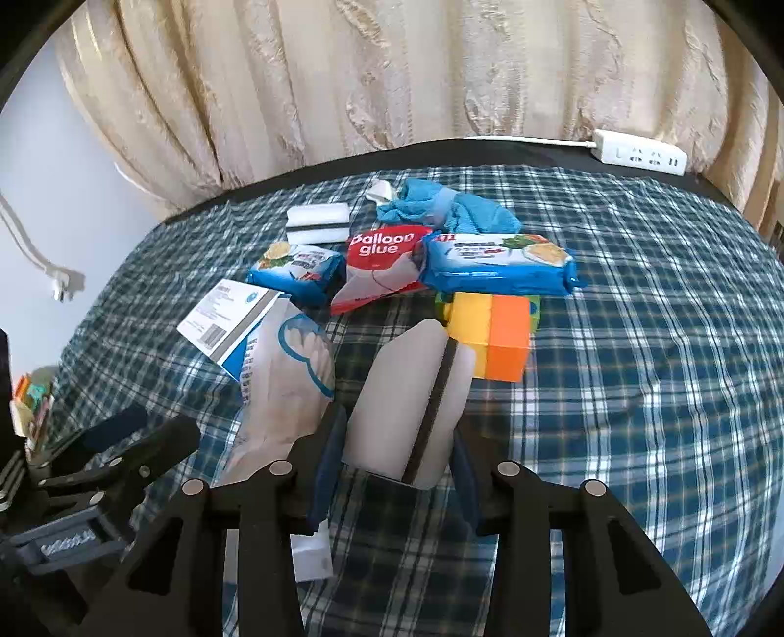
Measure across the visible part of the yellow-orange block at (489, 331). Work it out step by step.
Physical size ≈ 4.2 cm
Edges: (487, 379), (492, 294)
Size in the image = √((492 - 487)² + (379 - 294)²) = 85 px
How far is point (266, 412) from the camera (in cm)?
11.2
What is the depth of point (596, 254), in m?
0.188
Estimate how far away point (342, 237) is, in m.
0.234
